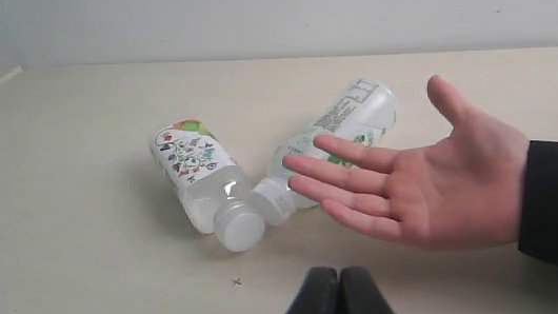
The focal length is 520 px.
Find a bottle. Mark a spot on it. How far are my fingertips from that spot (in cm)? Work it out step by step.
Where the fingertips would meet: pixel (342, 306), depth ~ 12.0 cm
Bottle: pixel (212, 187), depth ~ 46.3 cm
Ahead = object depth - fingertip depth = 46.3 - 12.0 = 34.3 cm
Right of the fingertips ~ -11.1 cm
Down from the fingertips ~ -1.0 cm
Distance = sqrt(ahead**2 + right**2 + down**2) = sqrt(34.3**2 + (-11.1)**2 + (-1.0)**2) = 36.1 cm
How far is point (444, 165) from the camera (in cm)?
32.9
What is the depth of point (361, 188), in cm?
35.1
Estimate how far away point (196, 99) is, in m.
0.720
